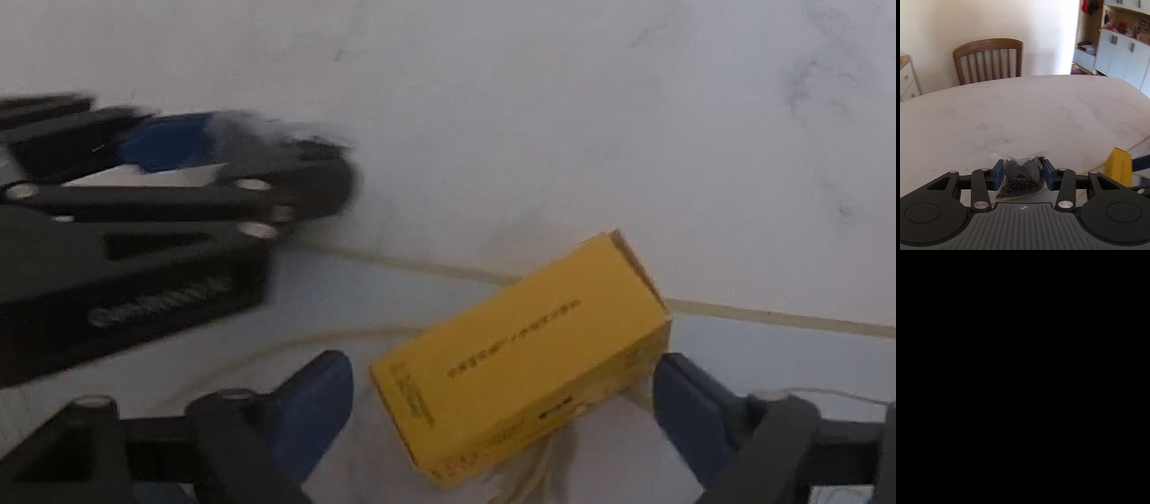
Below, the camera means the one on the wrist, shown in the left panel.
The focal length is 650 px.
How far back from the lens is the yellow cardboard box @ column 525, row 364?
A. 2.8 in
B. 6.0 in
B.
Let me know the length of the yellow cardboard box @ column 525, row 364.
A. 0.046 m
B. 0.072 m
B.
